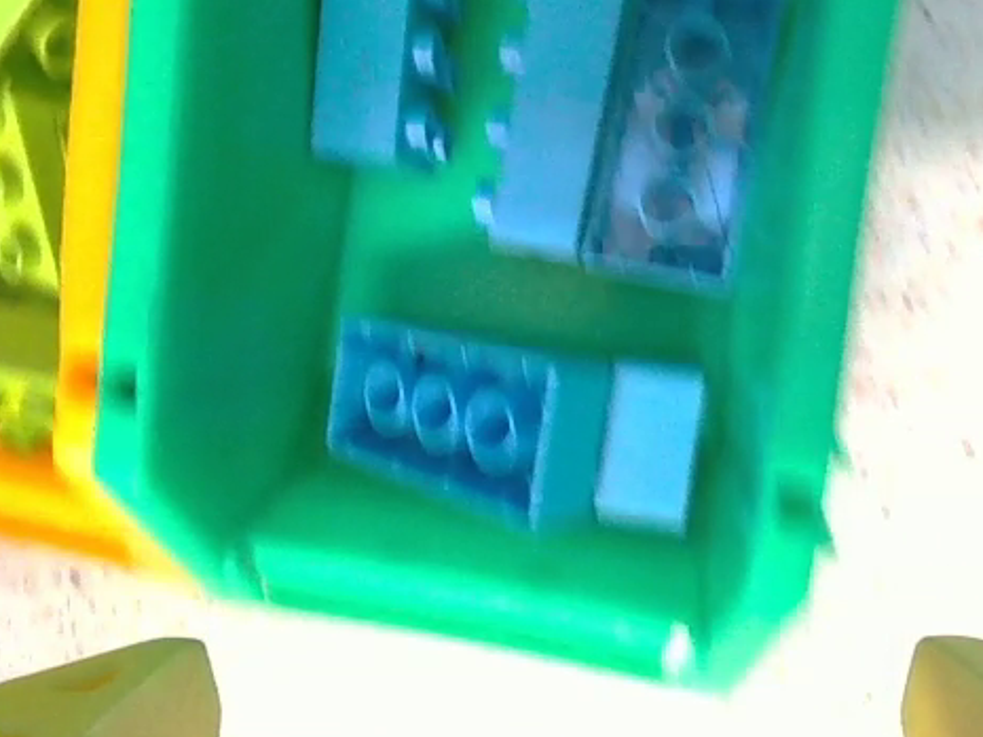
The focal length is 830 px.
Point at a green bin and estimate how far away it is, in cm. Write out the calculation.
Position in the image: (182, 279)
Endpoints: (114, 221), (852, 276)
Size in pixels = √((852 - 114)² + (276 - 221)²) = 740 px
True size ≈ 11.8 cm
Depth = focal length × true size / size in pixels = 830 × 11.8 / 740 = 13.2 cm
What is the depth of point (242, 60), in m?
0.150
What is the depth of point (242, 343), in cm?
16.4
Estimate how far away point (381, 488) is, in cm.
19.7
